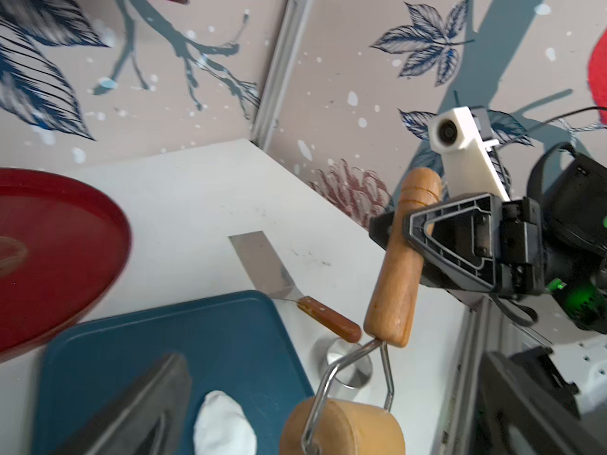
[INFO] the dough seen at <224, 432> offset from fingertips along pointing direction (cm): 12.4
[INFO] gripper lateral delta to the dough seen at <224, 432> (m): left 0.117
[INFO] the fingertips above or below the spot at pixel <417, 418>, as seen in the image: above
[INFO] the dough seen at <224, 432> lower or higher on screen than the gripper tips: lower
